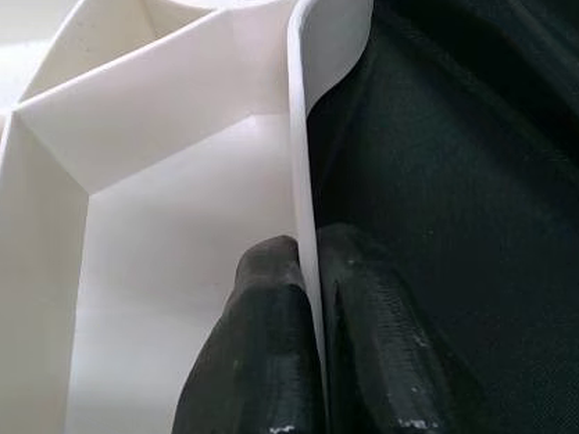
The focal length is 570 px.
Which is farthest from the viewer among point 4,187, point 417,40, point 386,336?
point 417,40

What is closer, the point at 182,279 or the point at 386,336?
the point at 386,336

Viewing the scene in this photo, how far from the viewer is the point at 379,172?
128 millimetres

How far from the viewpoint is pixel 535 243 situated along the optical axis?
116 millimetres

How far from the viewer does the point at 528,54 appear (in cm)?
12.7

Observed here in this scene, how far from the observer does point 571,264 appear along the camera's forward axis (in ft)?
0.370

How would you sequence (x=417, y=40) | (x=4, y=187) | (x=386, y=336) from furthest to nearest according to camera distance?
(x=417, y=40) → (x=4, y=187) → (x=386, y=336)

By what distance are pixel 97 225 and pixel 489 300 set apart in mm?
83

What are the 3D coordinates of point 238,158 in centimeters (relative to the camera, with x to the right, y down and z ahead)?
(-1.1, -1.3, 12.3)

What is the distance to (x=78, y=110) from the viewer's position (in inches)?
4.72

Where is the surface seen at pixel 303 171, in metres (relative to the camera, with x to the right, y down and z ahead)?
(0.002, -0.006, 0.068)

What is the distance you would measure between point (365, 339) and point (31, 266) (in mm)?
84

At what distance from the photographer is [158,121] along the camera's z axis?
0.127m

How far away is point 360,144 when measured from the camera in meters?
0.133

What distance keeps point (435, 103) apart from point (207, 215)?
5.9cm

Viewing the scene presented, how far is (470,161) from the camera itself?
125mm

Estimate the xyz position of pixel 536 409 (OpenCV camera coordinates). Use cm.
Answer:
(4.4, 3.4, 10.2)

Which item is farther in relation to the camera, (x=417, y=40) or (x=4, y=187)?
(x=417, y=40)

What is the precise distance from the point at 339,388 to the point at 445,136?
7.9 centimetres

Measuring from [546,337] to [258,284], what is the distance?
0.066 m

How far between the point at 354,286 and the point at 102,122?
0.083 metres

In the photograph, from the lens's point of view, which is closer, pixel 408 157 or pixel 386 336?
pixel 386 336

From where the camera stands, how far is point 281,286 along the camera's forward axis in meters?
0.067
